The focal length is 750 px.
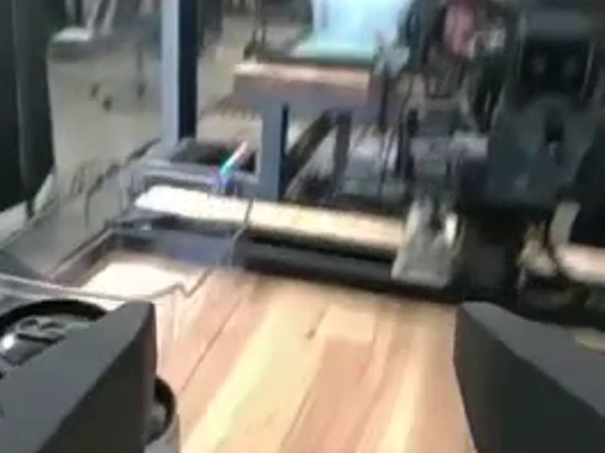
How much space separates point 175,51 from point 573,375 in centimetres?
346.3

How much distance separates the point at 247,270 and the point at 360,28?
1296 mm

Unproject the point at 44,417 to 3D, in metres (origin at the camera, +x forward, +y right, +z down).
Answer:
(0.068, -0.024, 0.018)

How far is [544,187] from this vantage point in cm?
47.0

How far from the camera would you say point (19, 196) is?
278.2cm

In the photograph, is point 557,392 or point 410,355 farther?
point 410,355

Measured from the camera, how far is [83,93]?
4558mm

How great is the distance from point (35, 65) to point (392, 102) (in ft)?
5.585

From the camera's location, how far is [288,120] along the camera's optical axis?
179.6 cm

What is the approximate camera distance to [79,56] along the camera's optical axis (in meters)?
4.804

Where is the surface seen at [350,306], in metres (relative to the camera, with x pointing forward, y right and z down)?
(0.676, 0.042, 0.072)

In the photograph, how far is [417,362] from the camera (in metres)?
0.597

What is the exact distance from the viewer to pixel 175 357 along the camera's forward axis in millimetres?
576

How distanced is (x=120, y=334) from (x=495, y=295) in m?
0.625

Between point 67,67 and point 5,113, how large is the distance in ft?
7.798

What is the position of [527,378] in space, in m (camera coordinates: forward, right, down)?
(0.088, 0.026, 0.017)

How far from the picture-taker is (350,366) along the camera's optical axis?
58.7 centimetres

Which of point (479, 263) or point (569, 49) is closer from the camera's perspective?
point (569, 49)

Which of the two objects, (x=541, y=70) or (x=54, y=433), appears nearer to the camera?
(x=54, y=433)

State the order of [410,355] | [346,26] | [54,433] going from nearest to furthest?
[54,433]
[410,355]
[346,26]

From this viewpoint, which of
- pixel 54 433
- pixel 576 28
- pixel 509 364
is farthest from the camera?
pixel 576 28

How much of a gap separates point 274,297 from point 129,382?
59.6cm

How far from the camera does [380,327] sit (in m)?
0.644
